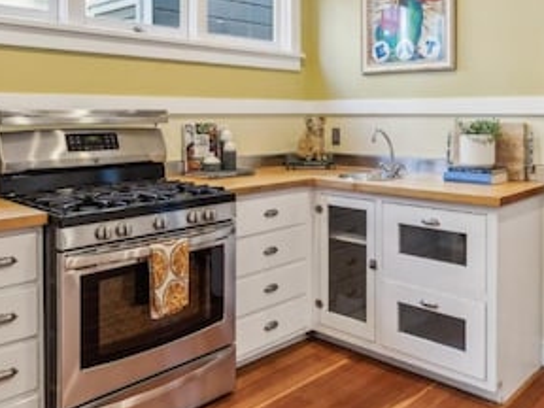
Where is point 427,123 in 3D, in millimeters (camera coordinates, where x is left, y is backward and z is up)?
(-902, -3162, 465)

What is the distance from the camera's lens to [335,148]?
3719mm

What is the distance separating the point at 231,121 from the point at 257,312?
44.6 inches

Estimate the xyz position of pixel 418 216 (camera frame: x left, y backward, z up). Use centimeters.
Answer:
(-68, -260, -5)

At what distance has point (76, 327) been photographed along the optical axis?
2189mm

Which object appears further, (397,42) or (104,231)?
(397,42)

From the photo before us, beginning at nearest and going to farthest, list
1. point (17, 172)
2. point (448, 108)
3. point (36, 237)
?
point (36, 237), point (17, 172), point (448, 108)

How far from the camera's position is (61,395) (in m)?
2.20

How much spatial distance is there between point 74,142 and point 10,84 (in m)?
0.36

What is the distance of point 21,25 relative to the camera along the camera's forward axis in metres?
2.57

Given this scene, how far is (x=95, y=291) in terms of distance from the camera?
2.22m

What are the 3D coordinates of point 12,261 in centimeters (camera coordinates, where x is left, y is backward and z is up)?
(86, -212, -18)

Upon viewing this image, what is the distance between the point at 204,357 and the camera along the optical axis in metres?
2.59

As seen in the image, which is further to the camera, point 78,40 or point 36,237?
point 78,40

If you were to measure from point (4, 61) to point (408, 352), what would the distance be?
87.9 inches

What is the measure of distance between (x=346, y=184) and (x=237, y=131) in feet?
2.90

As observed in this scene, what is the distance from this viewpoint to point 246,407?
259 centimetres

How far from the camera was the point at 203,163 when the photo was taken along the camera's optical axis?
10.5 feet

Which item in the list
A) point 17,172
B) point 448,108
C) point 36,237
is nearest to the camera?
point 36,237

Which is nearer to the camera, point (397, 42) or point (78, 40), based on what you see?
point (78, 40)

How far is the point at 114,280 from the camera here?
2265 mm

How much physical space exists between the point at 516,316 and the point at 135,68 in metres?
2.21

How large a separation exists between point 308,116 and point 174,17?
1104 mm
